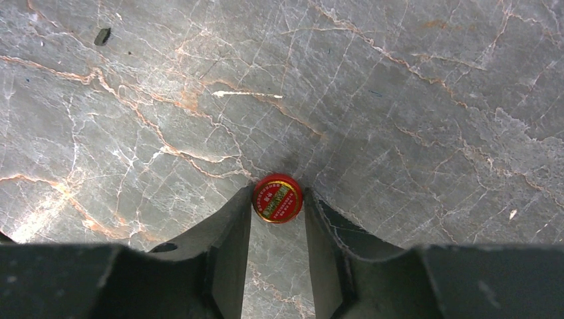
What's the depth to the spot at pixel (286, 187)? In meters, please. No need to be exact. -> The spot at pixel (286, 187) sits about 0.15 meters away.
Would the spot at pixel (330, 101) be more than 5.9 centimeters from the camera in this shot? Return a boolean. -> True
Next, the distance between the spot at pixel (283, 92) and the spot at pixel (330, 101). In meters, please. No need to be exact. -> approx 0.02 meters
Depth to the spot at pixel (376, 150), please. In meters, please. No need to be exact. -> Roughly 0.15 meters from the viewpoint.
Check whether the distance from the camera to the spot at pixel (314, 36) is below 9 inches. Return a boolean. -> True
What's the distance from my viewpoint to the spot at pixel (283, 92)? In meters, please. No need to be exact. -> That's 0.14 meters.
